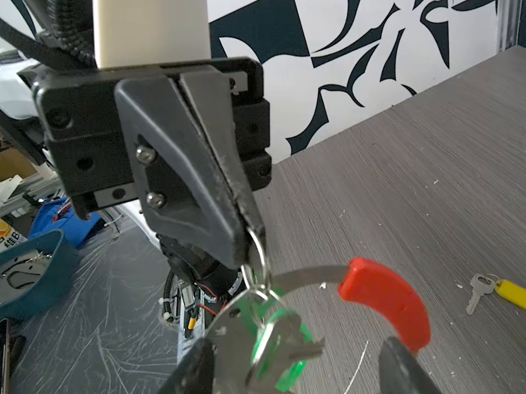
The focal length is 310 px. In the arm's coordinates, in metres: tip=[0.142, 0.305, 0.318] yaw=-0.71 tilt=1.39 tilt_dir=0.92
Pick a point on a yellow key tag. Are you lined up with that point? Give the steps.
Yellow key tag: pixel (520, 296)
Where the gripper would land if lowered vertically: (321, 392)
Offset right in the image ≈ 0.173 m
Offset up in the image ≈ 0.159 m
Image right, in the arm's axes = (cos(yaw), sin(yaw)) = (cos(-0.71), sin(-0.71)) = (0.758, -0.652)
Image up, in the arm's axes = (-sin(yaw), cos(yaw)) = (0.652, 0.758)
Move = offset right * image right + offset up * image up = 0.173 * (0.758, -0.652) + 0.159 * (0.652, 0.758) = (0.235, 0.008) m
Goal = tip + move = (0.142, 0.305) + (0.235, 0.008) = (0.377, 0.313) m
Length of the move = sqrt(0.235^2 + 0.008^2) = 0.235 m
Lined up (within 0.02 m)? 0.235 >= 0.02, so no
